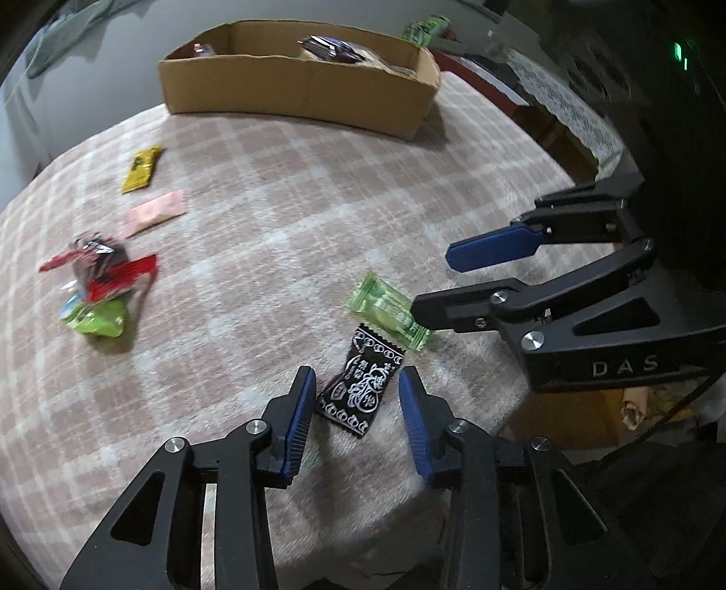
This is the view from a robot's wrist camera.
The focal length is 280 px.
Q: Say which is nearer to the lens: the cardboard box seen at (x=255, y=72) or the black-patterned pack.
A: the black-patterned pack B: the cardboard box
A: A
Q: Longest visible extent of the green packet seen at (x=374, y=300)?
A: 3 centimeters B: 5 centimeters
A: B
Q: Compute the depth of the green packet seen at (x=374, y=300) in camera coordinates.
A: 6 centimeters B: 15 centimeters C: 9 centimeters D: 24 centimeters
A: B
